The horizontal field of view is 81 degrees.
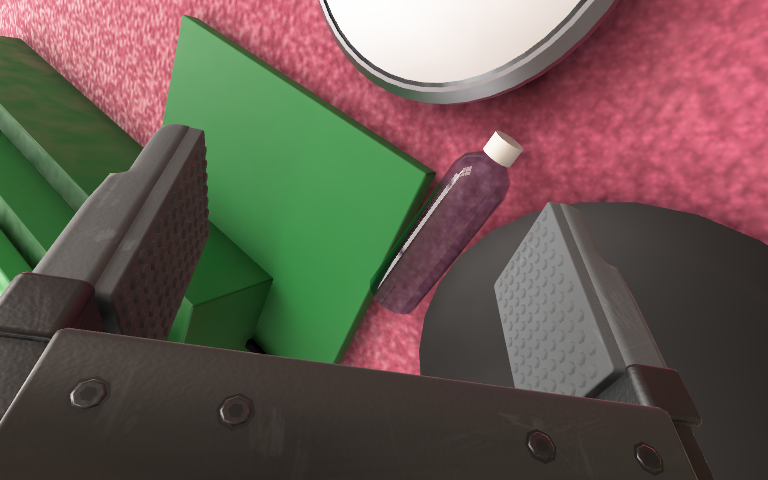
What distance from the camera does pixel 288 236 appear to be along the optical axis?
17.18 inches

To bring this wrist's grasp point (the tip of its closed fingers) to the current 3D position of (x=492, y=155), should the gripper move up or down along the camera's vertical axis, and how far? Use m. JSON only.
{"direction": "up", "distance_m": 0.049}

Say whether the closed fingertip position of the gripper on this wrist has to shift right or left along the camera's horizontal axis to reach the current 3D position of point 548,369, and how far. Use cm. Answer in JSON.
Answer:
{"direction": "right", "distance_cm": 4.4}

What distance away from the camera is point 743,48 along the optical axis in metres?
0.244

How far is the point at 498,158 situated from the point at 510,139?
18mm

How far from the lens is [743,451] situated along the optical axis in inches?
9.47

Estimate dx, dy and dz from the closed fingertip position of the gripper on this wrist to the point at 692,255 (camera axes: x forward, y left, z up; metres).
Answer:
(0.115, -0.171, -0.015)

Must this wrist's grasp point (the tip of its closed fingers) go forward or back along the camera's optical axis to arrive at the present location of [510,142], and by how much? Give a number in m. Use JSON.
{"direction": "forward", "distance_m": 0.165}

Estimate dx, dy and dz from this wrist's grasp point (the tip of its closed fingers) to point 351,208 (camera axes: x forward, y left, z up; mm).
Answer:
(257, 24, 21)

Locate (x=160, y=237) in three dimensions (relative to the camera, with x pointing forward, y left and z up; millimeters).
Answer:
(92, 45, 1)

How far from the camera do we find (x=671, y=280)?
0.820 ft

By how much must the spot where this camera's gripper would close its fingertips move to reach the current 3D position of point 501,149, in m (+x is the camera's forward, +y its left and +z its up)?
(0.162, -0.080, 0.052)

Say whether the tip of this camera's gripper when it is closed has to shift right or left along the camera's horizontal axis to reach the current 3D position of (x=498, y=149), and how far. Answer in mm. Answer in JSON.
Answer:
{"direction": "right", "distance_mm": 78}

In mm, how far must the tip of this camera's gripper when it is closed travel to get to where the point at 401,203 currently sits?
230

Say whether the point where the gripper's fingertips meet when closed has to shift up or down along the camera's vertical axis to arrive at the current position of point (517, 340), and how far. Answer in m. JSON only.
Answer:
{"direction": "down", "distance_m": 0.035}

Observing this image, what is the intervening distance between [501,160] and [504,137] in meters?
0.016

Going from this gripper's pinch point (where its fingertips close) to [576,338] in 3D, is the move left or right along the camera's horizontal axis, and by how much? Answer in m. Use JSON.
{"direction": "right", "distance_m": 0.046}

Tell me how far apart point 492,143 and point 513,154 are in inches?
0.60

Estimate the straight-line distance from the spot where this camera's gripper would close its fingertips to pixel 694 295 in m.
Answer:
0.209

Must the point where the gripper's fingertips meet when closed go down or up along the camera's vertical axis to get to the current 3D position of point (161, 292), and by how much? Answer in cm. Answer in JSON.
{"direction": "down", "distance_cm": 1.7}
